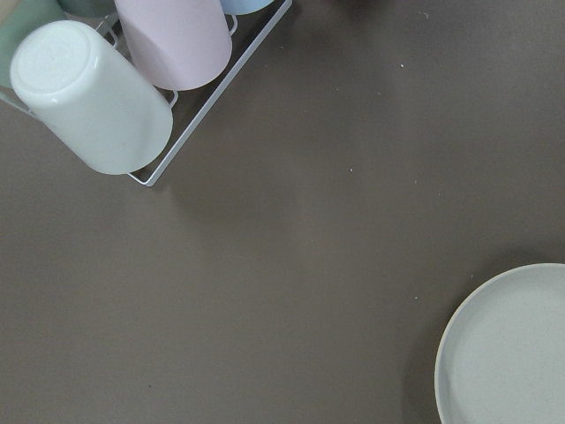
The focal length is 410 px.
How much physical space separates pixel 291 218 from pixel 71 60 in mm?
214

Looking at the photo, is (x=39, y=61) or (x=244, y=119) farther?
(x=244, y=119)

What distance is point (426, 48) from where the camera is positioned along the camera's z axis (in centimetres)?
38.8

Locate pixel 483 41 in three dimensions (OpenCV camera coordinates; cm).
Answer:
(18.9, -16.4, 38.7)

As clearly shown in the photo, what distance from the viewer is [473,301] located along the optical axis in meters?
0.352

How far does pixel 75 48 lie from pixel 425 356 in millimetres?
352

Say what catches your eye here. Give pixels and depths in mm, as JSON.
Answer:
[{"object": "cup rack", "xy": [192, 127], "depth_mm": 383}]

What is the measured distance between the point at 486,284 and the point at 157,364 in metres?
0.295

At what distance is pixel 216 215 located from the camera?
1.242 feet

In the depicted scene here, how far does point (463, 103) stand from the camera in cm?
38.2

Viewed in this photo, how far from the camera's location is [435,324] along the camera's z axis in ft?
1.198

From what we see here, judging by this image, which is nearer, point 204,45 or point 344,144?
point 204,45

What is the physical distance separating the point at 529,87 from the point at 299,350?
322 mm

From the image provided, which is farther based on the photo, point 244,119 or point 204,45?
point 244,119

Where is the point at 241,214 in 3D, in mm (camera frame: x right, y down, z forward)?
(-38, 0, 378)

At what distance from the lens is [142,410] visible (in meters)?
0.363

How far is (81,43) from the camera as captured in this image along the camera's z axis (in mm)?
229

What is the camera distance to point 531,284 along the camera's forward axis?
360 millimetres
